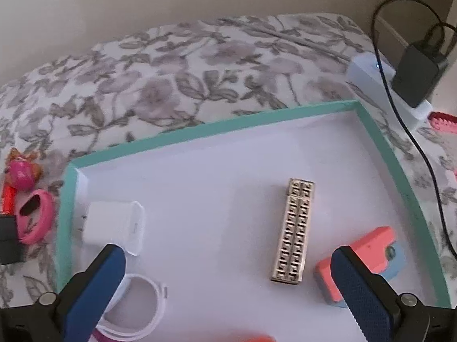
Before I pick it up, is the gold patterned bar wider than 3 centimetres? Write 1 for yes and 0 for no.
0
